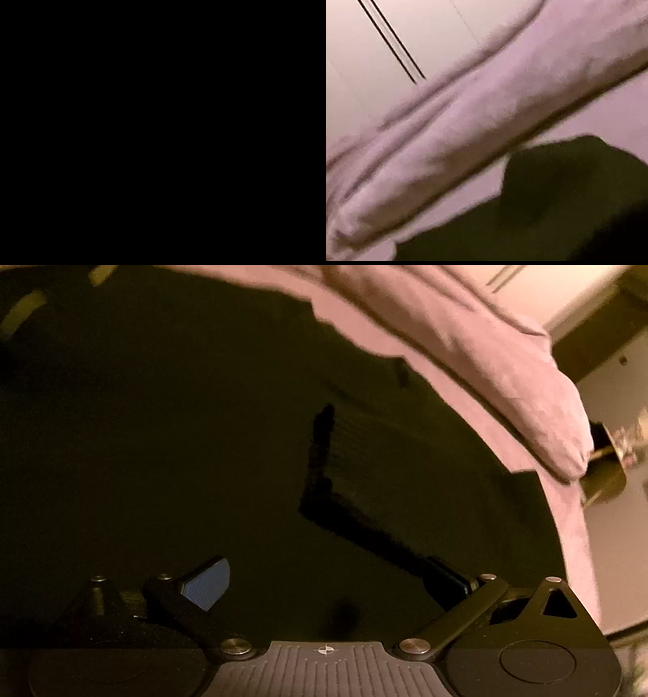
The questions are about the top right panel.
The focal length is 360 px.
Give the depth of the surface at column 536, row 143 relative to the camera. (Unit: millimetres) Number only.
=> 493
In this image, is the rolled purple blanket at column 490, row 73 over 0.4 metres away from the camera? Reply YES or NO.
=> YES
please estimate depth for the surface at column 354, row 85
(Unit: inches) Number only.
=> 83.4
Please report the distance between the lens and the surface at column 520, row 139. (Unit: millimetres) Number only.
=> 534
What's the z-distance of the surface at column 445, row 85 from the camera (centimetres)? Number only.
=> 84.5
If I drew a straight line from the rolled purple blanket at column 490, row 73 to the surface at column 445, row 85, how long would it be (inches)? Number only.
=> 10.7
